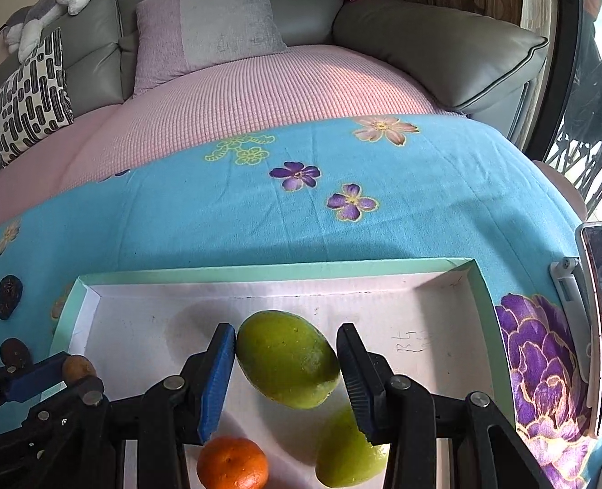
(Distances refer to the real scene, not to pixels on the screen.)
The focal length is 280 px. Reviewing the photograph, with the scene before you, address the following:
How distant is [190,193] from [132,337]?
0.497ft

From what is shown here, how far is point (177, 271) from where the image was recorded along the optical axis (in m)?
0.17

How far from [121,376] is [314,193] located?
0.710ft

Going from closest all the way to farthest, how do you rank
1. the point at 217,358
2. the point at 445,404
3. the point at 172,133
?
1. the point at 445,404
2. the point at 217,358
3. the point at 172,133

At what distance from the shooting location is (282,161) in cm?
27.8

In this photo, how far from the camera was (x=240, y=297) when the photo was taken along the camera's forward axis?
18.2cm

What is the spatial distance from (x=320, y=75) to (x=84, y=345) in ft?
1.65

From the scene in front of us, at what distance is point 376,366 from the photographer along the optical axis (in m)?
0.08

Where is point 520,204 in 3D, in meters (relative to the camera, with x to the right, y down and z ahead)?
(0.224, -0.044, 0.216)

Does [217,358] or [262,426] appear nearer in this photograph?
[217,358]

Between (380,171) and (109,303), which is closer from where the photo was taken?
(109,303)

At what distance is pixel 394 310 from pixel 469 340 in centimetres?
5.6

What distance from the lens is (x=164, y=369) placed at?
153mm

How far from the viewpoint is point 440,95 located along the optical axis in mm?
381

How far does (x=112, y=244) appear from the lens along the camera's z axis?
231mm

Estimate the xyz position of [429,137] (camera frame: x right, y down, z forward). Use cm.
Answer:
(15.6, -13.0, 29.2)

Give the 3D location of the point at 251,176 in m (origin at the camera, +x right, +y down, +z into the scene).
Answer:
(-0.049, -0.068, 0.267)

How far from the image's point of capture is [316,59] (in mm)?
482

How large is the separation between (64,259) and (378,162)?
1.173 feet

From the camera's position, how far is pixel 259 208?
0.24 metres

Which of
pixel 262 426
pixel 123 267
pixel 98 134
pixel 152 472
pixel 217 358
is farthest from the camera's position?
pixel 98 134

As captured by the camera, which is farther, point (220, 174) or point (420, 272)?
point (220, 174)

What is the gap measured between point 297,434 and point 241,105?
417 mm
